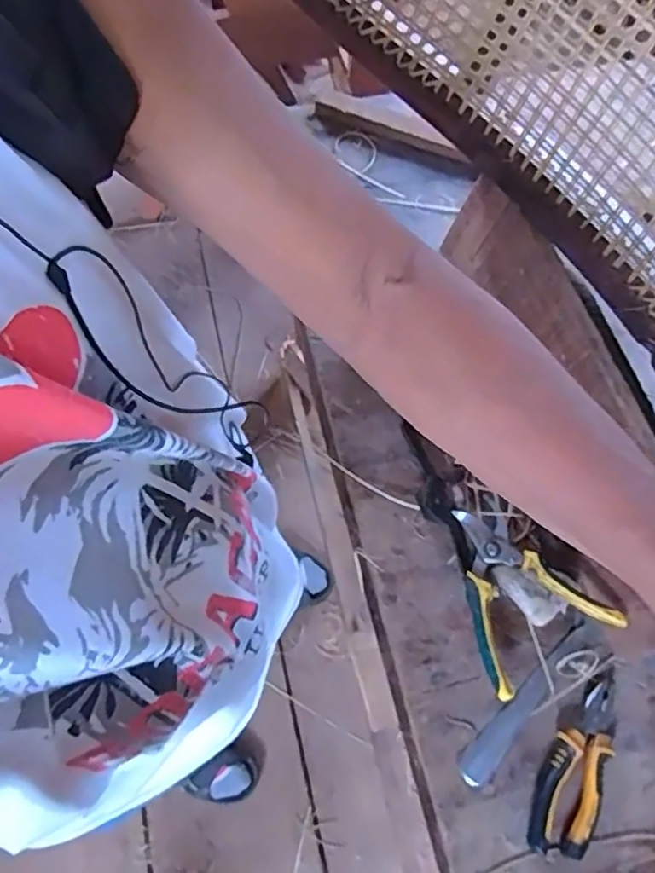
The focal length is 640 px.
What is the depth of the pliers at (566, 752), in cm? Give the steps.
Edges: (609, 668), (567, 856)
Actual span across the line of sight ≈ 17.8 cm
Span in pixels = √((609 − 567)² + (856 − 668)²) = 193 px
Distance from the camera = focal length × actual span ÷ span in pixels = 640 × 17.8 ÷ 193 = 59.0 cm
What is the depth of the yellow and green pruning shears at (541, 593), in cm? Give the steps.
Edges: (452, 509), (627, 626)
Actual span across the line of sight ≈ 20.9 cm
Span in pixels = √((627 − 452)² + (626 − 509)²) = 211 px
Distance from the camera = focal length × actual span ÷ span in pixels = 640 × 20.9 ÷ 211 = 63.4 cm
